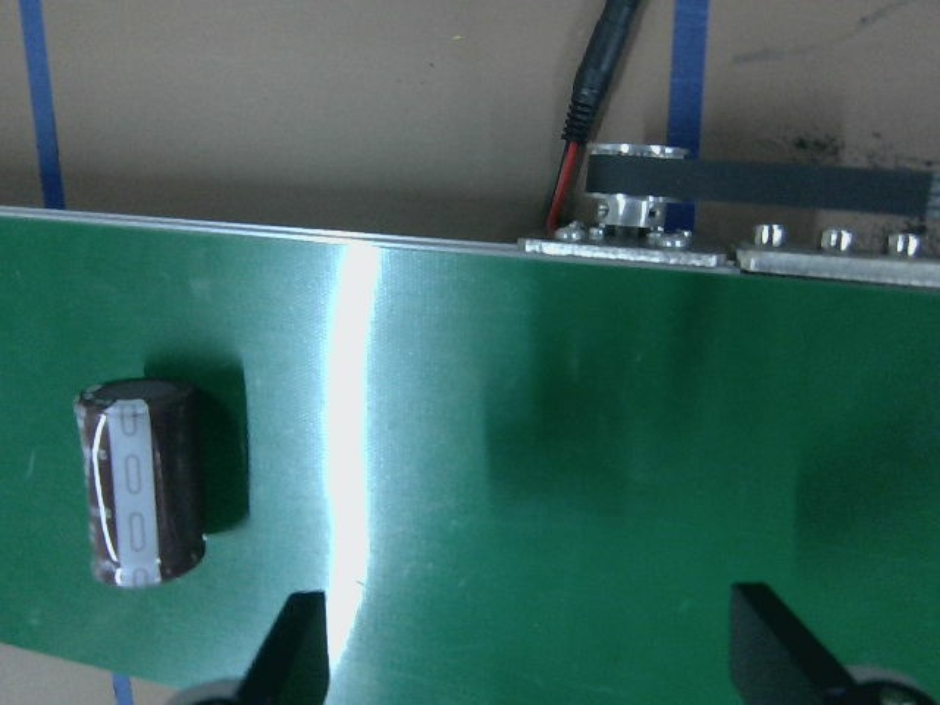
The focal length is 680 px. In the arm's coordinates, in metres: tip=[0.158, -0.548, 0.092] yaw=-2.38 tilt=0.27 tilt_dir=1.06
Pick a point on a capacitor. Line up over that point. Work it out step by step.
Capacitor: pixel (135, 422)
Going straight down, the gripper lands at: (540, 556)
Offset right in the image ≈ -0.106 m
Offset up in the image ≈ 0.037 m
Image right, in the arm's axes = (cos(yaw), sin(yaw)) = (cos(-2.38), sin(-2.38)) = (-0.724, -0.690)
Image up, in the arm's axes = (-sin(yaw), cos(yaw)) = (0.690, -0.724)
Move = offset right * image right + offset up * image up = -0.106 * (-0.724, -0.690) + 0.037 * (0.690, -0.724) = (0.102, 0.046) m
Target = tip + move = (0.158, -0.548) + (0.102, 0.046) = (0.260, -0.502) m
Length of the move = sqrt(0.102^2 + 0.046^2) = 0.112 m
Lined up before moving (within 0.02 m)? 0.112 >= 0.02, so no
